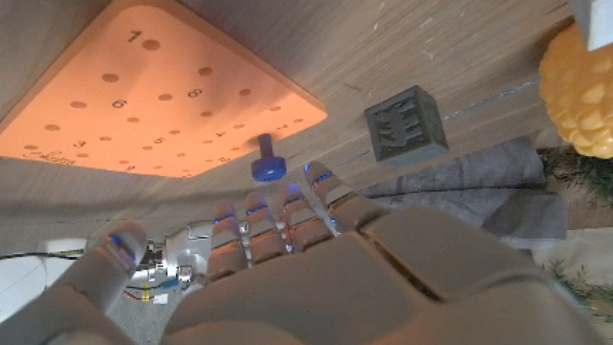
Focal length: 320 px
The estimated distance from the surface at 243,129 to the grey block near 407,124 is 15.1 cm.
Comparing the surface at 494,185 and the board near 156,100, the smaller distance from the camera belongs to the board near 156,100.
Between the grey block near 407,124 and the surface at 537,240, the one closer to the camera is the grey block near 407,124.
